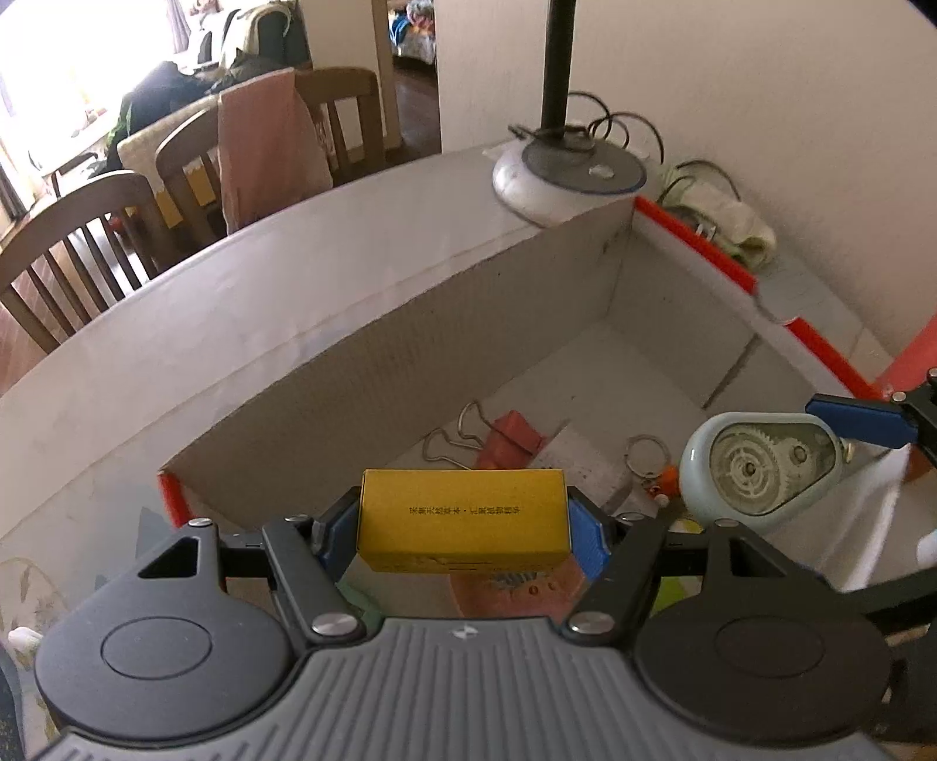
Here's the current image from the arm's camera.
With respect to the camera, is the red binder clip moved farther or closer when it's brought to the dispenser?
closer
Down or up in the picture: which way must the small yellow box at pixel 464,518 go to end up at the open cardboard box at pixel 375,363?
up
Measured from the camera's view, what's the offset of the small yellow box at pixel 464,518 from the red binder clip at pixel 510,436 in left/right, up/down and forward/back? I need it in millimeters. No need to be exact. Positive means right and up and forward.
(-24, -12, -108)
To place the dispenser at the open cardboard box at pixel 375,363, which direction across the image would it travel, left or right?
left
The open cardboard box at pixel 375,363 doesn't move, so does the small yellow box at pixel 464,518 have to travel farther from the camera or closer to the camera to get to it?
farther
